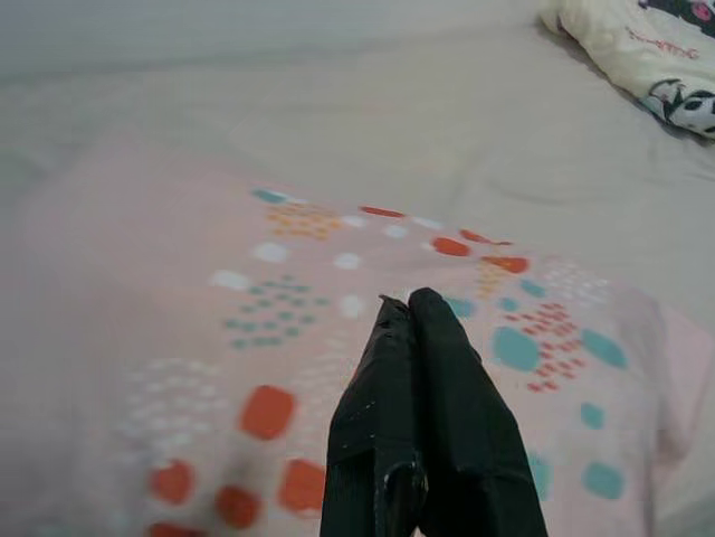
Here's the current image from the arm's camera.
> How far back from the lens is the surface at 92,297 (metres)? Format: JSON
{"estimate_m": 0.30}
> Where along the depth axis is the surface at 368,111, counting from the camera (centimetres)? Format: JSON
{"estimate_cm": 76}
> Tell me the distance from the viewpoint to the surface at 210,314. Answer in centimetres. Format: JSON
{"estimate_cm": 29}
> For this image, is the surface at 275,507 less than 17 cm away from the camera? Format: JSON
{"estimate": false}
